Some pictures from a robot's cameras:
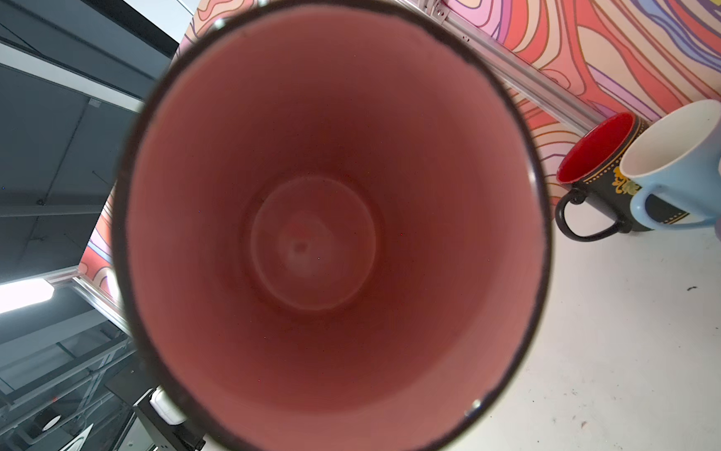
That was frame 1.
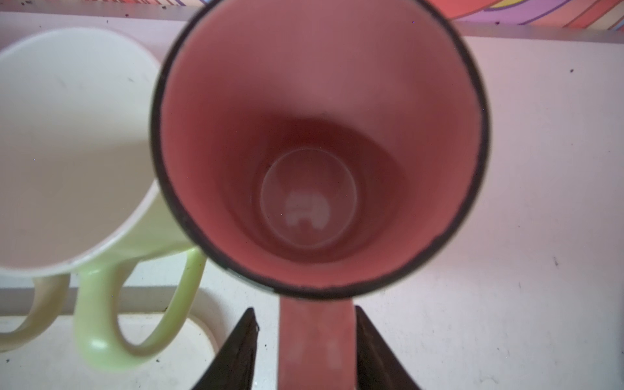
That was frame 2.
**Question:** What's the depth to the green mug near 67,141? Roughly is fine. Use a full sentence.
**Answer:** Relative to the camera, the green mug near 67,141 sits at a depth of 10 cm.

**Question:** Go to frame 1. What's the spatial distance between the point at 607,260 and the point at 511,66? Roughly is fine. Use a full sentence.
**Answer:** The Euclidean distance from the point at 607,260 to the point at 511,66 measures 42 cm.

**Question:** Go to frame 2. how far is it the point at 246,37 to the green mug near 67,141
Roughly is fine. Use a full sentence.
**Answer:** The estimated distance from the green mug near 67,141 to the point at 246,37 is 10 cm.

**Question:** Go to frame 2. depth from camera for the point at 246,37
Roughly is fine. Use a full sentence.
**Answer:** Looking through the camera, the point at 246,37 is about 6 cm away.

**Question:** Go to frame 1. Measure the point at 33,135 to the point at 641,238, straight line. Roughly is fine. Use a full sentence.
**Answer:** The point at 33,135 and the point at 641,238 are 355 cm apart.

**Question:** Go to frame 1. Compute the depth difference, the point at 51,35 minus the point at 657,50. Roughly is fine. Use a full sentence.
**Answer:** Relative to the point at 657,50, the point at 51,35 is further back by 130 cm.

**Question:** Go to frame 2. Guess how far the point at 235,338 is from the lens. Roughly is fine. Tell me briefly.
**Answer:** The point at 235,338 is at a depth of 7 cm.

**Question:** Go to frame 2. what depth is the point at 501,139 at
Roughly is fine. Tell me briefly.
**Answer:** The camera depth at the point at 501,139 is 18 cm.

